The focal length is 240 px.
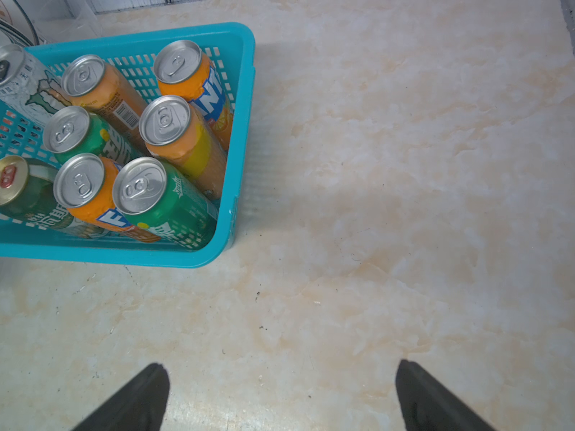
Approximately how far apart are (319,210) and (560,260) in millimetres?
253

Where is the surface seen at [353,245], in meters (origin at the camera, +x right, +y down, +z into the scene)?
(0.078, 0.035, 0.288)

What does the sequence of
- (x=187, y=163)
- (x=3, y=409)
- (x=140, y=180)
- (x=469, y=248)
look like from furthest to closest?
1. (x=3, y=409)
2. (x=469, y=248)
3. (x=187, y=163)
4. (x=140, y=180)

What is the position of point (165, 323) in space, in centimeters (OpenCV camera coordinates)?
(-15.3, 12.6, 29.4)

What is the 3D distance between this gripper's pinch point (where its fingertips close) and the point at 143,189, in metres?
0.195

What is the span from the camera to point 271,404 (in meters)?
0.251

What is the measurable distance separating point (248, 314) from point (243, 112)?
0.679 ft

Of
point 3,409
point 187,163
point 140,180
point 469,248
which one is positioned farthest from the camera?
point 3,409

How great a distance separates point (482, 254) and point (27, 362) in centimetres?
58.0

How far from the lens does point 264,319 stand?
10.93 inches

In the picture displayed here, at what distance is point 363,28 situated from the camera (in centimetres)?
38.3

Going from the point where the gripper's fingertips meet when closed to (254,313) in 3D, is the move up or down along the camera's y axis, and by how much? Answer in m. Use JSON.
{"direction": "down", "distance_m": 0.054}

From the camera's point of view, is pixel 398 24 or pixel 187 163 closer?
pixel 187 163

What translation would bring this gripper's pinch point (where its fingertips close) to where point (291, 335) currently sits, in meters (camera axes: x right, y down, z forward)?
(0.006, 0.072, 0.176)

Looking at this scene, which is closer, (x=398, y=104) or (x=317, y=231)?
(x=317, y=231)

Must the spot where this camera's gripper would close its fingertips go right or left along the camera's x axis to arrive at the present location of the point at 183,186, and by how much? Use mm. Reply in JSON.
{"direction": "left", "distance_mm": 99}

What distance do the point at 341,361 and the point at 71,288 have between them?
0.372 m

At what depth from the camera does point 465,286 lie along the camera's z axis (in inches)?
10.17

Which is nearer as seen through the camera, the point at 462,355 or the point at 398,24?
the point at 462,355

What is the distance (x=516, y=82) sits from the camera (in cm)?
32.0

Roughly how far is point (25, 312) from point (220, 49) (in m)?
0.428

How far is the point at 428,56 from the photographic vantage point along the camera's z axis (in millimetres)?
351

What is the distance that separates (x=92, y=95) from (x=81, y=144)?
0.199 ft

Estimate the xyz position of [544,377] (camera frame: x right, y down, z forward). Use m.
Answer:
(0.244, 0.143, 0.225)

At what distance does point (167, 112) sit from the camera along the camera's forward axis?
0.240 m

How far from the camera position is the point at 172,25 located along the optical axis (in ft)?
1.504

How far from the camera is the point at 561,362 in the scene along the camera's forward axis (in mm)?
227
